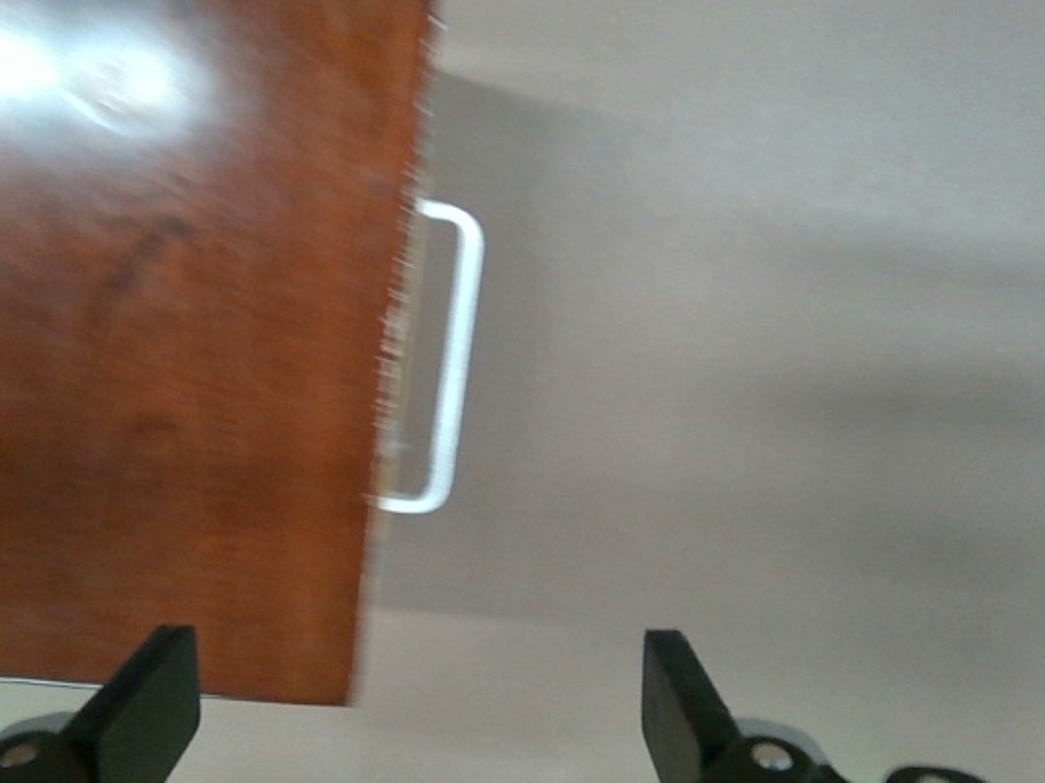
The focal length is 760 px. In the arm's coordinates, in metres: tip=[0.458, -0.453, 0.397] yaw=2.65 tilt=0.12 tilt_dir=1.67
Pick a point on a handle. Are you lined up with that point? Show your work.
Handle: pixel (468, 263)
Going straight down, the gripper lands at: (416, 367)
Gap right in the image ≈ 0.040 m
Gap up in the image ≈ 0.075 m
Image right, in the arm's axes = (cos(yaw), sin(yaw)) = (cos(2.65), sin(2.65)) = (-0.882, 0.472)
Image up, in the arm's axes = (-sin(yaw), cos(yaw)) = (-0.472, -0.882)
Move = gap right × image right + gap up × image up = 0.040 × (-0.882, 0.472) + 0.075 × (-0.472, -0.882) = (-0.071, -0.047) m
Target = tip + move = (0.458, -0.453) + (-0.071, -0.047) = (0.387, -0.500) m
Length of the move = √((-0.071)² + (-0.047)²) = 0.085 m
Lined up (within 0.02 m)? 0.085 ≥ 0.02, so no
